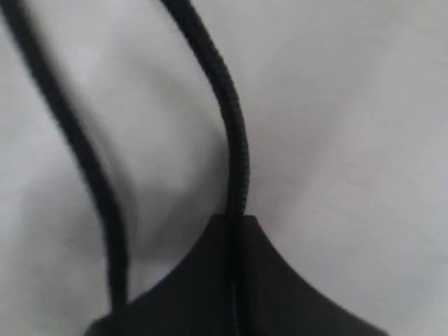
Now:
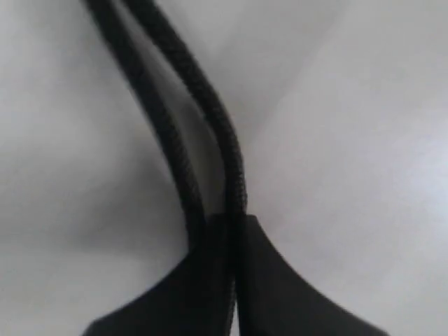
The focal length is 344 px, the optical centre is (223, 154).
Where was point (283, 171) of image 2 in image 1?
[394, 174]
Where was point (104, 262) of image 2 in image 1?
hidden
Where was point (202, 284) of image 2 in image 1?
on the gripper
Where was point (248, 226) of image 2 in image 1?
on the gripper
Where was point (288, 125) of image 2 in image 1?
[396, 130]
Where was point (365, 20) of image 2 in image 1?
out of view
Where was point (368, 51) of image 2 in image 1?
out of view
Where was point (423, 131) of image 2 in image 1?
out of view
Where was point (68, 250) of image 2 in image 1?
hidden
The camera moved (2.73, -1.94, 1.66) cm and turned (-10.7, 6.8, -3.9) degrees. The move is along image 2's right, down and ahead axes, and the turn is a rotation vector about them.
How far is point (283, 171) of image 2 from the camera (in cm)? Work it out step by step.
Match in image 1: (394, 174)
Lens distortion: small
Corrected for the turn = (394, 174) rotated by (10.7, -6.8, 3.9) degrees = (347, 120)
Shift in x = 347 - 283 = 64 px
Pixels from centre = 347 - 223 = 124 px
Depth = (focal length · move right - pixels from centre · move ahead) / shift = (344 · 2.73 - 124 · 1.66) / 64 = (939.12 - 205.84) / 64 = 733.28 / 64 = 11.5 cm
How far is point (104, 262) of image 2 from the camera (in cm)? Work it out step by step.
Match in image 1: hidden, so can't triangulate
Depth by eye ≈ 11.5 cm
